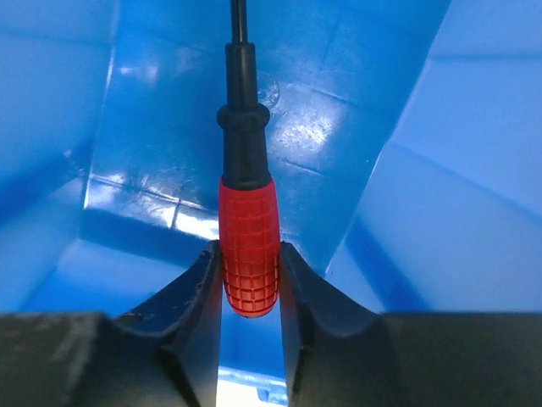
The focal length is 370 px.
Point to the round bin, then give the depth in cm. No round bin in this image
Please identify which of the glossy blue bin at column 489, row 170 and the point at column 212, row 118 is nearest the camera. The glossy blue bin at column 489, row 170
